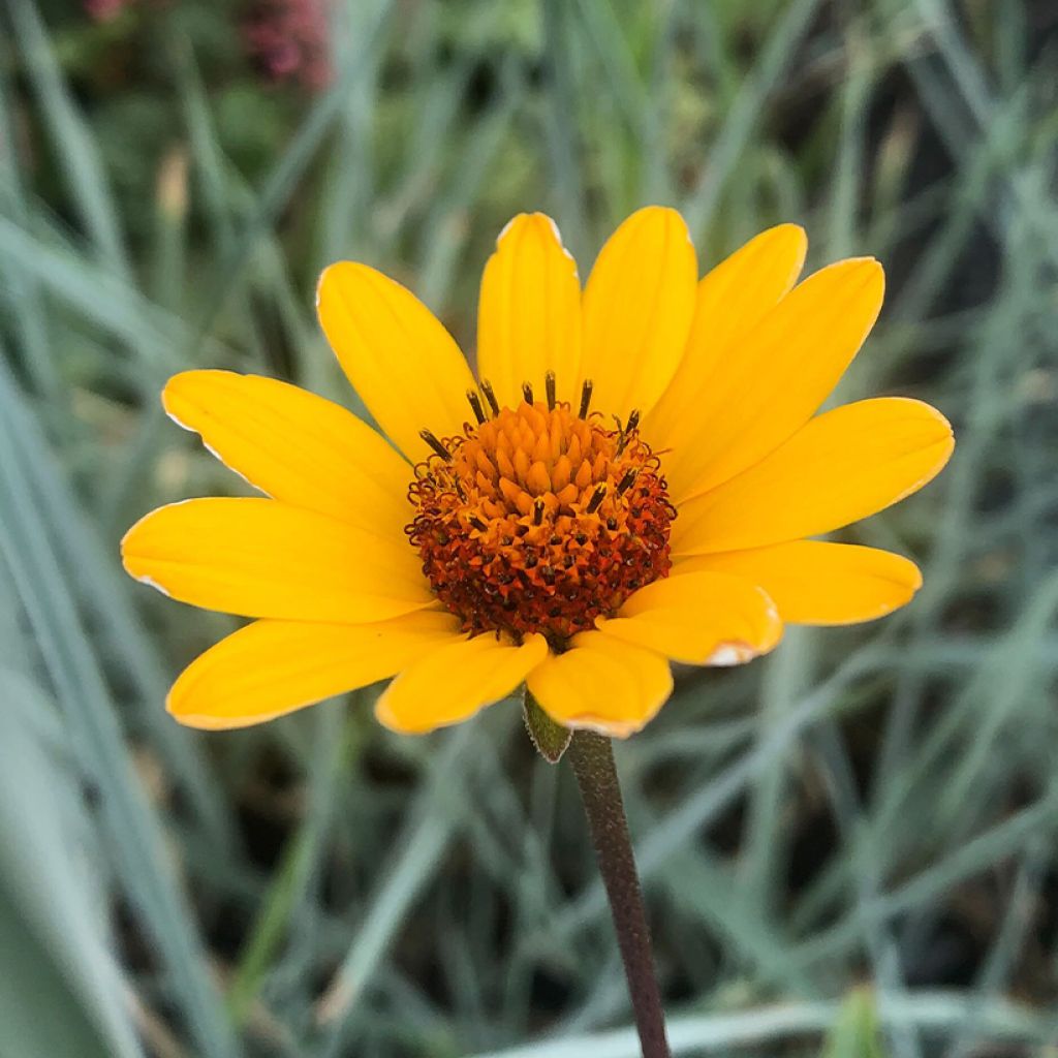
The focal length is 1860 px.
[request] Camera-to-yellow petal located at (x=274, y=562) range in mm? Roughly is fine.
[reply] 140
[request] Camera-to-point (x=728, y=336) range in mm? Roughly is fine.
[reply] 154
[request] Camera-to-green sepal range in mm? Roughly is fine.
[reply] 131
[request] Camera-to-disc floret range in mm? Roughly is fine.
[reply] 151
